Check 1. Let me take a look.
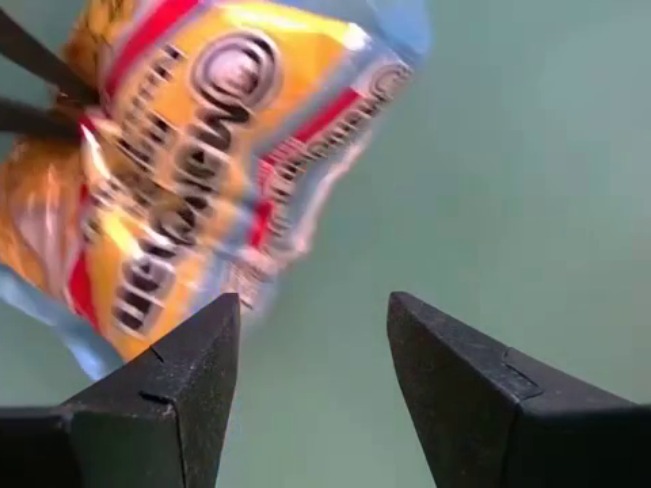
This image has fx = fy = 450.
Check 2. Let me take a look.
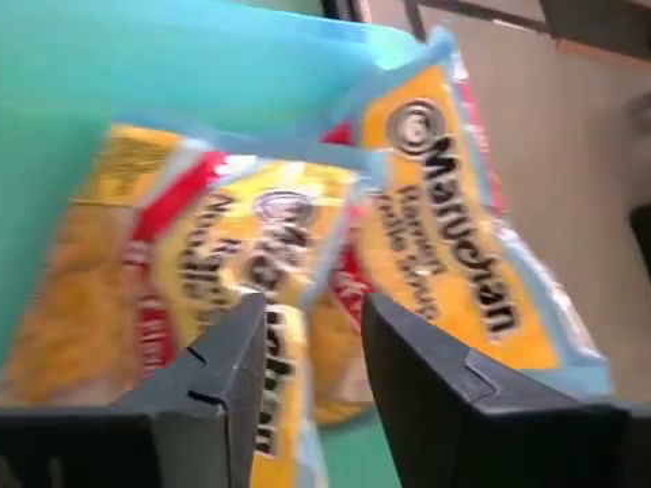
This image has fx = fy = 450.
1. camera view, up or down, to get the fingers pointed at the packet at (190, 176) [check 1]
up
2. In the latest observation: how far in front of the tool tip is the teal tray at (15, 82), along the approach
~8.6 cm
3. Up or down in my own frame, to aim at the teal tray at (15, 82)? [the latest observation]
up
